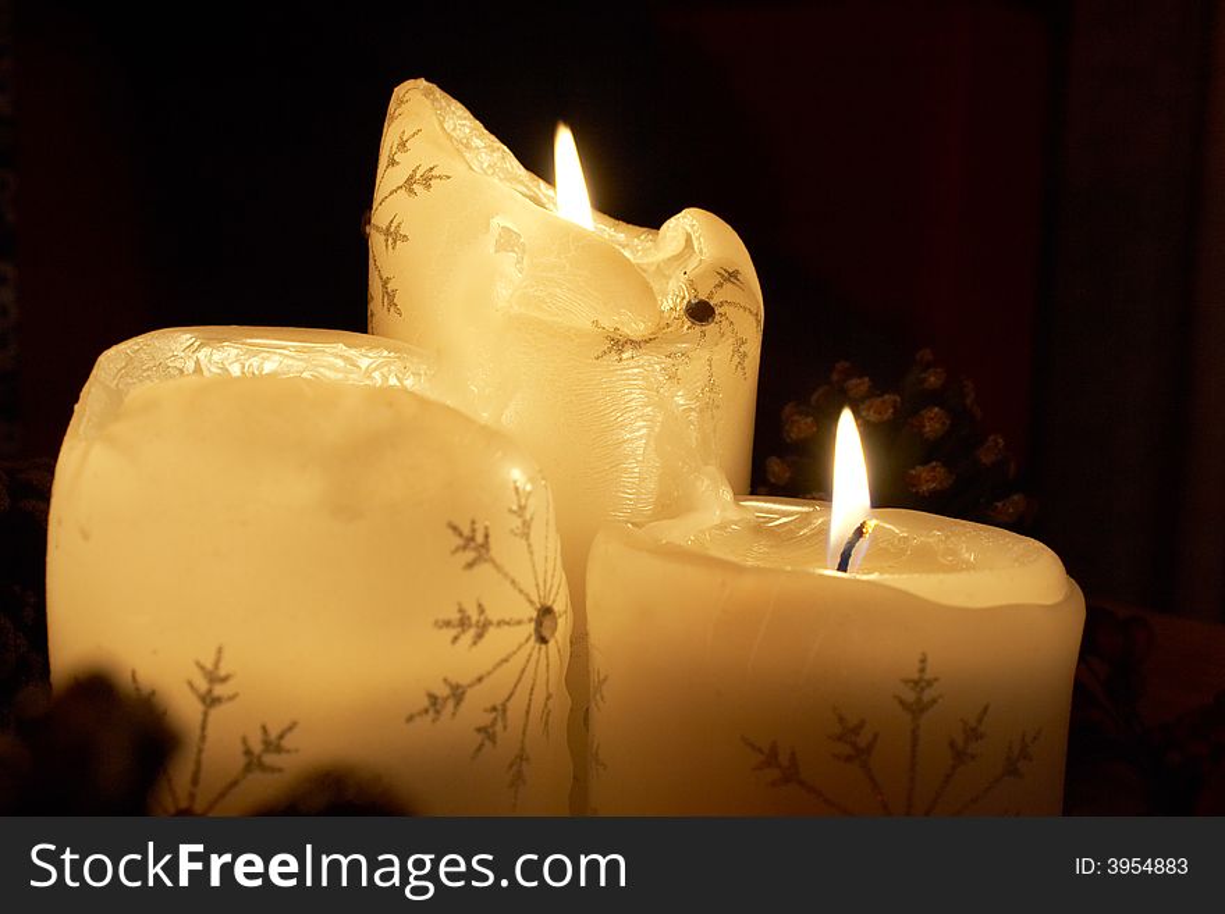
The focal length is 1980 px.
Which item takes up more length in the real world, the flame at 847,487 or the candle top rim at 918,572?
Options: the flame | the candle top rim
the candle top rim

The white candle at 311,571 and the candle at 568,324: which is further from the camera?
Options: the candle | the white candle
the candle

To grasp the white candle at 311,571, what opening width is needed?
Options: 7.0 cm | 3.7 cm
7.0 cm

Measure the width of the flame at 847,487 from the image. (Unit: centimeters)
0.5 cm

